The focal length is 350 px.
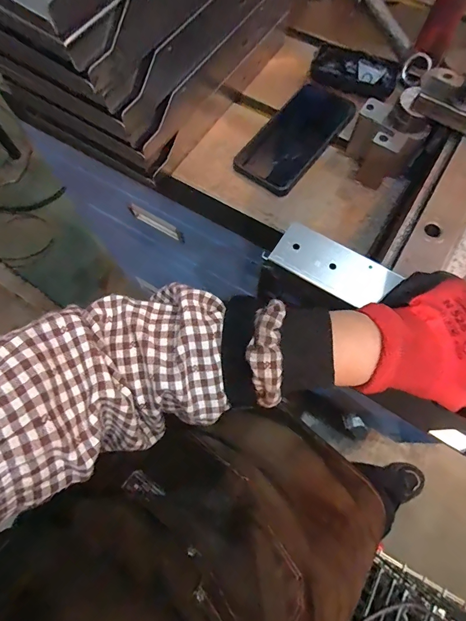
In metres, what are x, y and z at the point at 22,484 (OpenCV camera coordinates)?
(-0.113, 0.093, 0.190)

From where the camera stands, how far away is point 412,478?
3.166 ft

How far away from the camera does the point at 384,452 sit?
1.022 metres

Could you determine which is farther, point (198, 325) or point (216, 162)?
point (216, 162)

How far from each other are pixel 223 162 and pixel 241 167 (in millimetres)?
28

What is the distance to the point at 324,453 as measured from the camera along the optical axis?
0.593 m

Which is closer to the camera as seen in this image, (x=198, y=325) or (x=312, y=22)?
(x=198, y=325)

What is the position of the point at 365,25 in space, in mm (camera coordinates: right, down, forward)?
(197, -425, 527)

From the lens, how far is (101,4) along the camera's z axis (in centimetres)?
25.4

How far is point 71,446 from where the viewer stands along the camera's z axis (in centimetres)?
19.8

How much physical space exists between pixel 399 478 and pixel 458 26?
0.966m

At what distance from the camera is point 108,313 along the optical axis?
0.246 metres

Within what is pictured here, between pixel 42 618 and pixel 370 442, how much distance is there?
3.349 feet

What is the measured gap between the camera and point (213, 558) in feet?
1.111

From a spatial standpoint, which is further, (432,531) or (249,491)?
(432,531)

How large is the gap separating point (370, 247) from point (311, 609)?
0.428 meters

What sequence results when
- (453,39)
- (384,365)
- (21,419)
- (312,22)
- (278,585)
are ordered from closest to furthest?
1. (21,419)
2. (384,365)
3. (278,585)
4. (453,39)
5. (312,22)

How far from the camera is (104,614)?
0.215 metres

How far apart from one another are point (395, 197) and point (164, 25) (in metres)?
0.296

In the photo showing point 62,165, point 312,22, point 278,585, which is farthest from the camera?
point 62,165

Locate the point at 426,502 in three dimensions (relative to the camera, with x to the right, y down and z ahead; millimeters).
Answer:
(547, 540, 997)

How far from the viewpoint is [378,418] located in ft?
2.894
